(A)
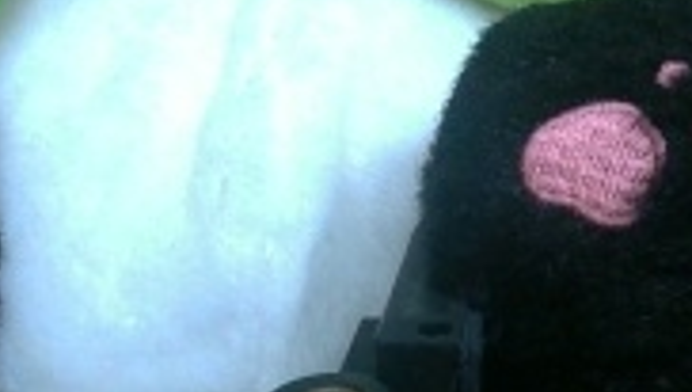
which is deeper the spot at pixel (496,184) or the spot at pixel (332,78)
the spot at pixel (332,78)
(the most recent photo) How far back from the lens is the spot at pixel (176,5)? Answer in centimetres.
13.9 centimetres
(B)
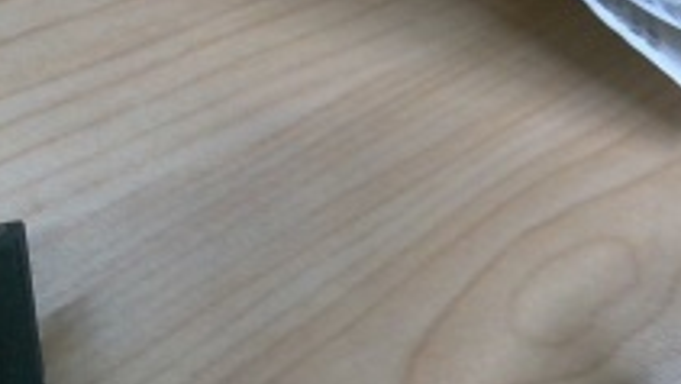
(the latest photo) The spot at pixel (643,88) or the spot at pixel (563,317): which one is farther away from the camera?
the spot at pixel (643,88)
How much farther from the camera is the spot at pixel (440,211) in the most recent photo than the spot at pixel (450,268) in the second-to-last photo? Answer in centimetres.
3.2 centimetres
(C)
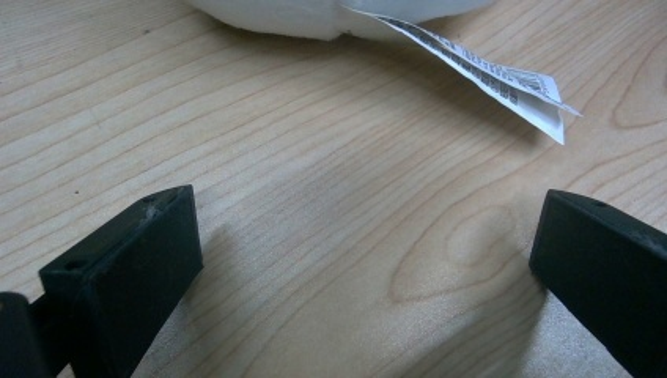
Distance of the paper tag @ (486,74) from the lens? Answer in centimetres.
10.8 centimetres
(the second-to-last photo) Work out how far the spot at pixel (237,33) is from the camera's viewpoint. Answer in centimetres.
12.3 centimetres
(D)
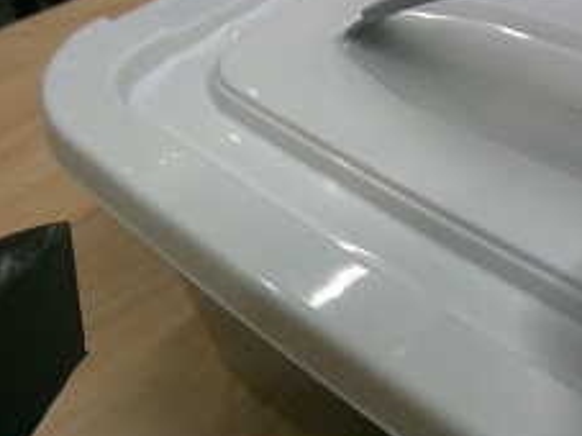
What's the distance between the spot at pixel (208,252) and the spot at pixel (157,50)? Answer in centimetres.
7.2 centimetres
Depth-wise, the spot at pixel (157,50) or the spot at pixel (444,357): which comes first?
the spot at pixel (444,357)
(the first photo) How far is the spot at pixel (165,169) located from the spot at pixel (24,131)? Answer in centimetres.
2.1 centimetres
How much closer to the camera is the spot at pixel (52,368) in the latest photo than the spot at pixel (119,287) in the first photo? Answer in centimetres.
4.6 centimetres
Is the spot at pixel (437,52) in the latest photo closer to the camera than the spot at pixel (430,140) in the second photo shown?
no
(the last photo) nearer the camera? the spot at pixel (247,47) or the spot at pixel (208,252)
the spot at pixel (208,252)
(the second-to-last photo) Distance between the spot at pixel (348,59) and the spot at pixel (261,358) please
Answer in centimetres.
10.4 centimetres
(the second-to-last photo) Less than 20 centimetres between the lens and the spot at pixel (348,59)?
yes
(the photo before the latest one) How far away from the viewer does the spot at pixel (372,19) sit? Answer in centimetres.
11.0 centimetres
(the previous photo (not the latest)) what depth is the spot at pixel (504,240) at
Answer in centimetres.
9.9 centimetres
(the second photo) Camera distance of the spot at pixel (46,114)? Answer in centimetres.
11.1 centimetres
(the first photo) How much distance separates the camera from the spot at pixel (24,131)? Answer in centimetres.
13.3 centimetres
